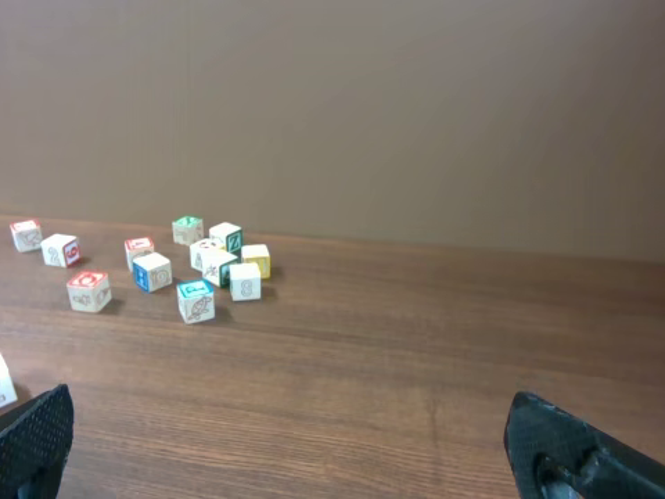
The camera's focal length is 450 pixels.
Estimate how far the spot at pixel column 430, row 345 lies from the spot at pixel column 534, row 369 in the physical scene.
About 8.9 centimeters

Estimate how far the spot at pixel column 373, row 189 lies from the spot at pixel column 302, row 180 in the physical scene.
About 9.6 centimeters

Estimate how far the spot at pixel column 405, row 150 lies from the spot at pixel column 295, row 194 in the physical scene.
About 15.6 centimeters

Pick the farther one: the spot at pixel column 507, row 478 or the spot at pixel column 295, row 194.
The spot at pixel column 295, row 194

What's the z-distance of the spot at pixel column 534, row 369 from the camera?
About 41.0 centimeters

From where this photo was taken, how far away is the spot at pixel column 430, row 345?
About 42.8 centimeters

